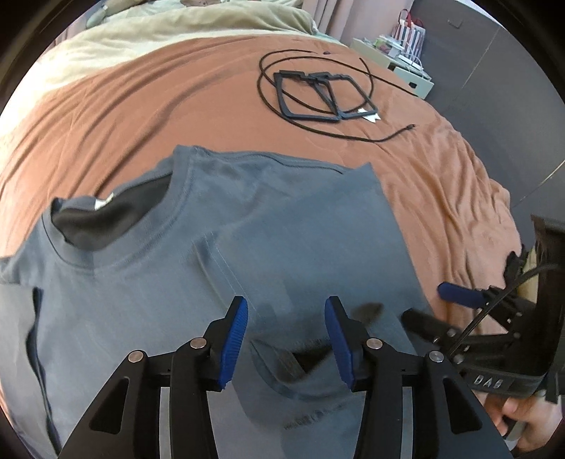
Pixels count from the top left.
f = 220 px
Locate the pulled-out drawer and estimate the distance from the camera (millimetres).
I can't tell, because I don't see any pulled-out drawer.
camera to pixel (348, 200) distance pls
191 mm
